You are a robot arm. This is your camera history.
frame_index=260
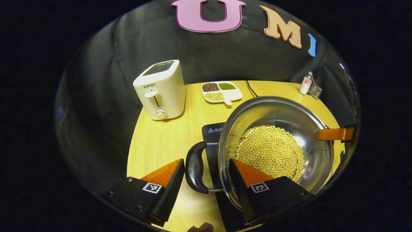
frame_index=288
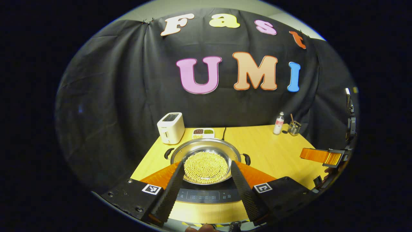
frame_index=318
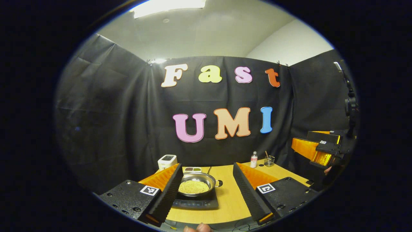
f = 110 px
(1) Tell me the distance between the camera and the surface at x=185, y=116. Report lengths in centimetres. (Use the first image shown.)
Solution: Approximately 32.5 centimetres.
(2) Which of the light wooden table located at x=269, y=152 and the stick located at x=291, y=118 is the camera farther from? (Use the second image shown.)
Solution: The stick is the more distant one.
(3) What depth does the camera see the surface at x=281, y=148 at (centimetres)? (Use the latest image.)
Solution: 93.3 centimetres, roughly.
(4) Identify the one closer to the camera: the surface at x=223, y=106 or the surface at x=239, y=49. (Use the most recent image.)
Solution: Looks like the surface at x=223, y=106.
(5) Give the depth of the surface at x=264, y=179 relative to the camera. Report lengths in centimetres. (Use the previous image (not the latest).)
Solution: 7.6 centimetres.
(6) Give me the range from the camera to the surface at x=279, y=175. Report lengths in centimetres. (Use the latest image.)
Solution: 51.5 centimetres from the camera.
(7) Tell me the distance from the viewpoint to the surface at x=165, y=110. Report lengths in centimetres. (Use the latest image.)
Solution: Depth: 93.4 centimetres.
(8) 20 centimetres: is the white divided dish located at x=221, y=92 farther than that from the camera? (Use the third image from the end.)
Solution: yes
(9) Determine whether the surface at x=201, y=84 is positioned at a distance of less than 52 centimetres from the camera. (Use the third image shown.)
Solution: no
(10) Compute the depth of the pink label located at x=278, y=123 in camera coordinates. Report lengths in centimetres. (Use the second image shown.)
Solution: Somewhere near 59.1 centimetres.
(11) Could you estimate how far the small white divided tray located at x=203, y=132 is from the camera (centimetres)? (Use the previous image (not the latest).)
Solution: Maybe 72.8 centimetres.
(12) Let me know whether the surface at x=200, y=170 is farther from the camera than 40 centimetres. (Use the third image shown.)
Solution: yes
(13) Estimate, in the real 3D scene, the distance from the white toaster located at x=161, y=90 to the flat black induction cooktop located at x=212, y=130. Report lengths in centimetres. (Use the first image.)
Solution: Close to 16.4 centimetres.
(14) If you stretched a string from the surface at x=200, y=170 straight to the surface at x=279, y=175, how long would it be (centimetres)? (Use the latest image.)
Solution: Roughly 68.4 centimetres.
